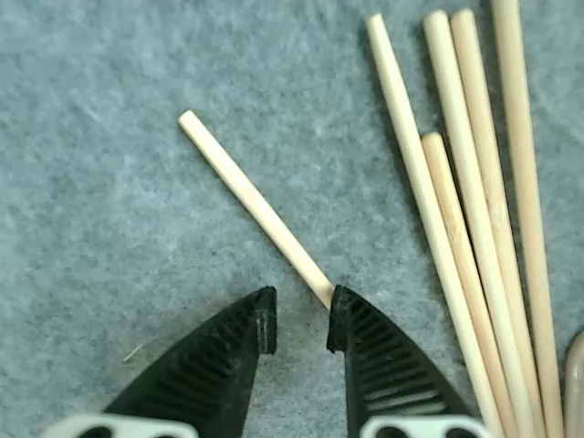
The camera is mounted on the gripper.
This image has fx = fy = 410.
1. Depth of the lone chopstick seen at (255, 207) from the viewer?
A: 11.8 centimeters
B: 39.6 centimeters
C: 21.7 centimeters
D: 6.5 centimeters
A
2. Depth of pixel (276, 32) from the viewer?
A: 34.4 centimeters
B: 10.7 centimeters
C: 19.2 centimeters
B
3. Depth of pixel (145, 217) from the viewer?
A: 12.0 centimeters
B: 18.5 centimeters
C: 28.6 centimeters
A
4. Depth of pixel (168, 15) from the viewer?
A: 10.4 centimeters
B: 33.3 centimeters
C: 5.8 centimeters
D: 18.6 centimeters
A
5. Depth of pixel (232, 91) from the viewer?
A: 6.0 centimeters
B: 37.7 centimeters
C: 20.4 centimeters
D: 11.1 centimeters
D
